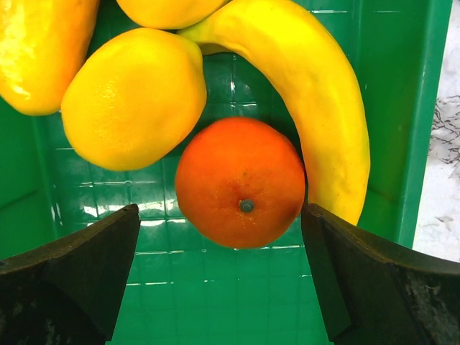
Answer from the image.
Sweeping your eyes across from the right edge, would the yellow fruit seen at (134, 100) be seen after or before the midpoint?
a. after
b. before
a
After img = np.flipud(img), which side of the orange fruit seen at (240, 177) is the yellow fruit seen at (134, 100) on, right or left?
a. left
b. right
a
